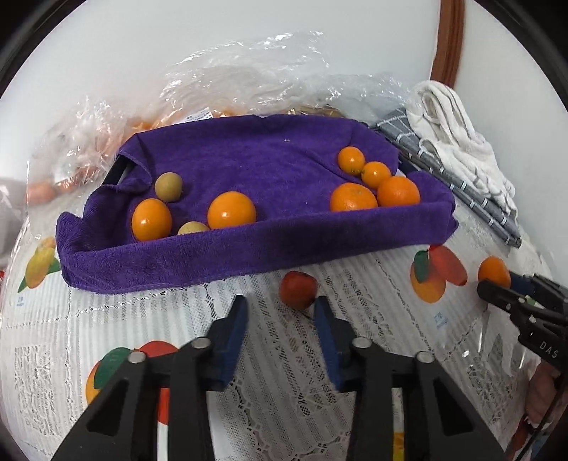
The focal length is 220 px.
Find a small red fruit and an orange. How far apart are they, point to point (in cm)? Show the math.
Small red fruit: pixel (298, 287), depth ≈ 11.8 cm
Orange: pixel (231, 209), depth ≈ 13.8 cm
Gap across the image ≈ 6.2 cm
Depth gap = 13.8 - 11.8 = 2.0 cm
Total distance = √(gap across the image² + depth gap²) = √(6.2² + 2.0²) = 6.5 cm
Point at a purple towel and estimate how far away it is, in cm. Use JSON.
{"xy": [280, 160], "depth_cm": 23.2}
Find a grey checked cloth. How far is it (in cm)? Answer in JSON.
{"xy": [395, 127], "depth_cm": 29.6}
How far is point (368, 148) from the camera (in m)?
0.26
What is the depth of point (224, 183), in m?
0.20
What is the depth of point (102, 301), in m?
0.12
